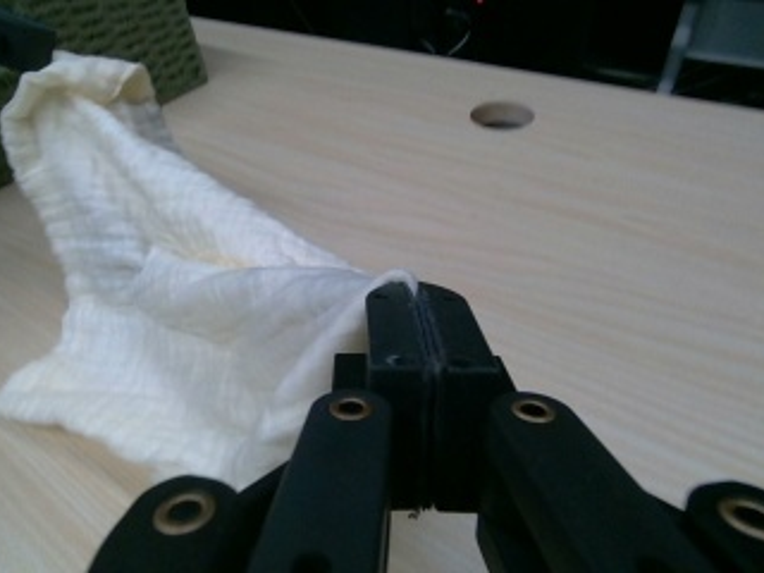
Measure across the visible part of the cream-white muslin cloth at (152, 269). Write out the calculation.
Real size ≈ 13.7 cm
Endpoints: (40, 423), (216, 184)
Apparent size = √((216 − 40)² + (423 − 184)²) = 297 px
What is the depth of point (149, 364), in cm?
23.7
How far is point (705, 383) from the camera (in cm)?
22.6
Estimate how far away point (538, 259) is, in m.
0.29
